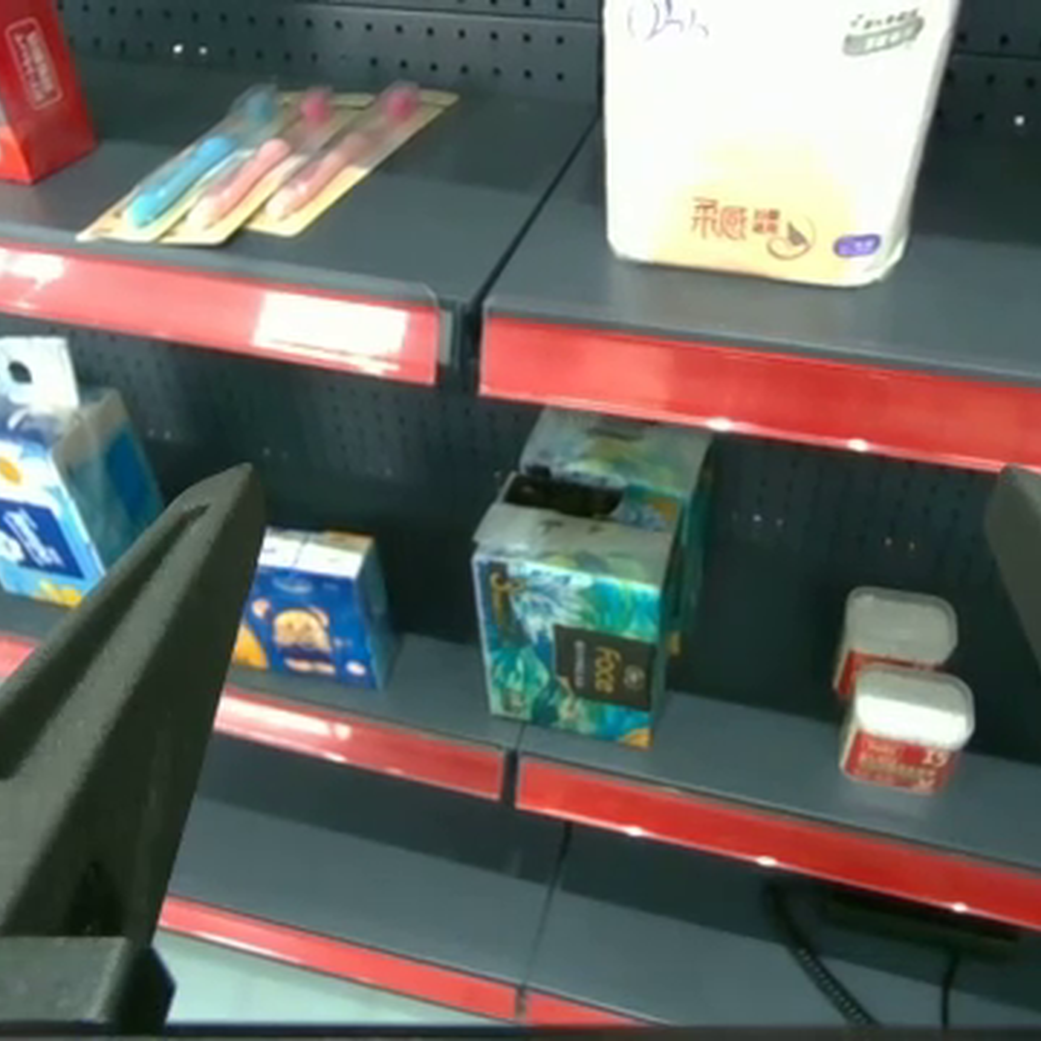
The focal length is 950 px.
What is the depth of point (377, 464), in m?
0.892
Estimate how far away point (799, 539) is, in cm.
83.4
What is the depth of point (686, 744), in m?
0.748
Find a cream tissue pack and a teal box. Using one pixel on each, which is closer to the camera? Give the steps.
Cream tissue pack: at (756, 183), depth ≈ 46.9 cm
Teal box: at (44, 472), depth ≈ 71.3 cm
Comparison: 46.9 < 71.3
Closer: cream tissue pack
